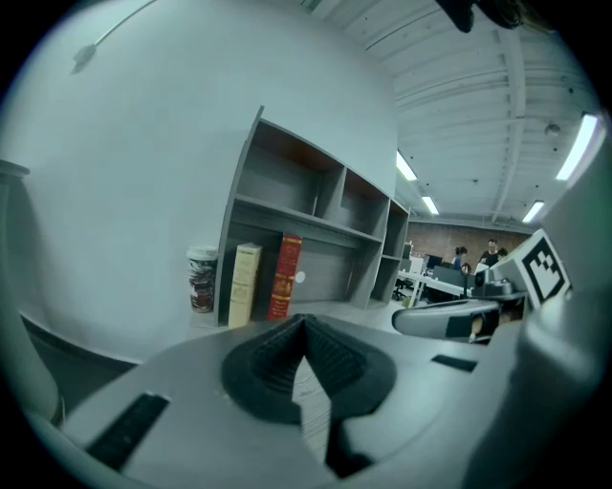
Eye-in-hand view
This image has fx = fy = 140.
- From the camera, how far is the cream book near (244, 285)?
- 12.7 inches
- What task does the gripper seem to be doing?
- Possibly handling or arranging items at a shelf.
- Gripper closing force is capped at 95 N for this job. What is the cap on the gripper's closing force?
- 95 N
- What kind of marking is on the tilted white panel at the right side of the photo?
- It has a black and white square pattern, like a printed fiducial marker.
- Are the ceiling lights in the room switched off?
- No, the ceiling lights are on.
